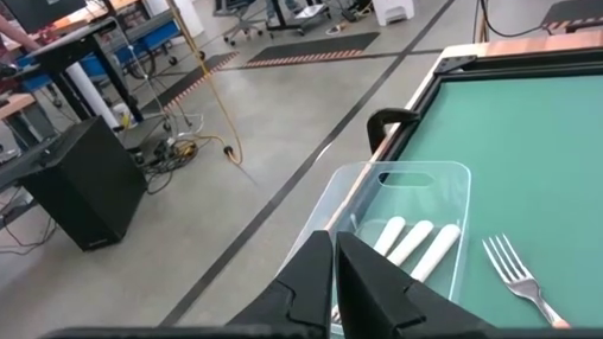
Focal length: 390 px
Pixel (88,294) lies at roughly 190 centimetres from the camera.
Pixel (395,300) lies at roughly 7 centimetres from the camera.
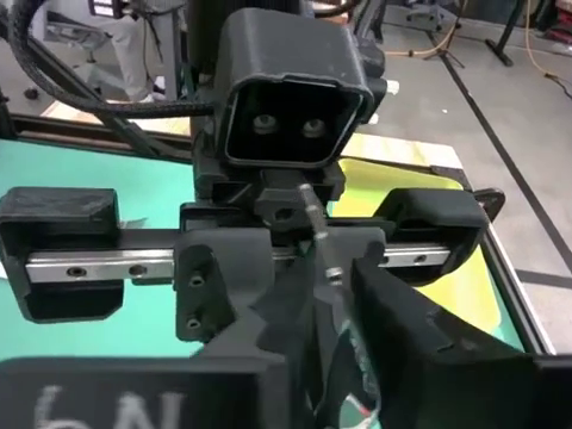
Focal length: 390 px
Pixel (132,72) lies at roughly 190 centimetres from the camera.
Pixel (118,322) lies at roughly 41 centimetres from the camera.
